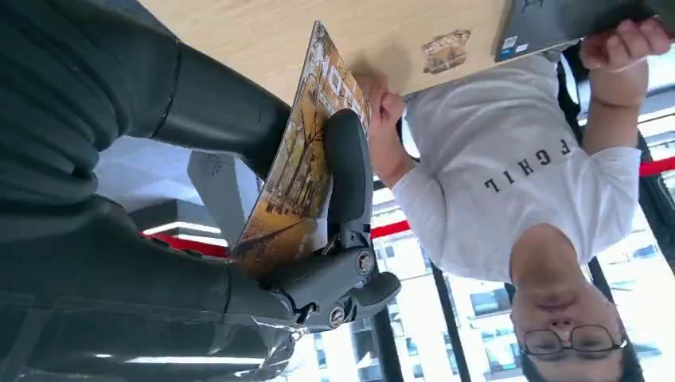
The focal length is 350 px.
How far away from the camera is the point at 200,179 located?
1.284m

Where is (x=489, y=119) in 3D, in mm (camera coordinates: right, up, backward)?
(310, 152, -703)

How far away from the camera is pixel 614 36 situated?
478 mm

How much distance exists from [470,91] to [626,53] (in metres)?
0.277

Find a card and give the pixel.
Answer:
[298, 171]

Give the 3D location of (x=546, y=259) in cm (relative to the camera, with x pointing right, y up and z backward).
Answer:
(36.9, -11.7, -60.4)

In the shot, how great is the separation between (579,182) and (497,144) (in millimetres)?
161

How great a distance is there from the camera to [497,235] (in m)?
0.653

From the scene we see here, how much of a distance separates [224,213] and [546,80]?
104.2 cm

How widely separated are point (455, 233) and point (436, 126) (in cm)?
23.8

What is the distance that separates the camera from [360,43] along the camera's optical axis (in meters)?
0.444

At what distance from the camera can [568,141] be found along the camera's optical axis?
26.07 inches

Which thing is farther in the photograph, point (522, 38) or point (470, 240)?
point (470, 240)

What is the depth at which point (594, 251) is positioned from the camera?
0.642 metres

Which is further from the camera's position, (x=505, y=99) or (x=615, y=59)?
(x=505, y=99)

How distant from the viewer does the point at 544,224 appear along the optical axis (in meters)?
0.628

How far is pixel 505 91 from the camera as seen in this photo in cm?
70.8
